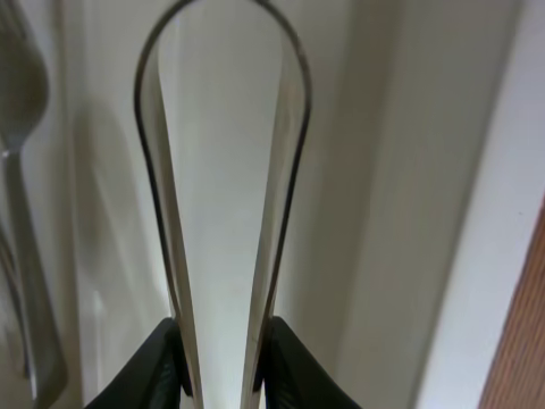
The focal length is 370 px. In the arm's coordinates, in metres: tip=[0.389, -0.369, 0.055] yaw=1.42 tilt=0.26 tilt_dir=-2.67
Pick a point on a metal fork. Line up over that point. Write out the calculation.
Metal fork: pixel (16, 83)
Going straight down, the gripper lands at: (245, 253)
Gap right in the image ≈ -0.089 m
Gap up in the image ≈ 0.065 m
Image right, in the arm's axes = (cos(yaw), sin(yaw)) = (cos(1.42), sin(1.42)) = (0.150, 0.989)
Image up, in the arm's axes = (-sin(yaw), cos(yaw)) = (-0.989, 0.150)
Move = gap right * image right + gap up * image up = -0.089 * (0.150, 0.989) + 0.065 * (-0.989, 0.150) = (-0.078, -0.078) m
New position = tip + move = (0.389, -0.369) + (-0.078, -0.078) = (0.311, -0.447) m
Distance to move = sqrt((-0.078)^2 + (-0.078)^2) = 0.110 m
Lined up to begin with (within 0.02 m)? 0.110 >= 0.02, so no
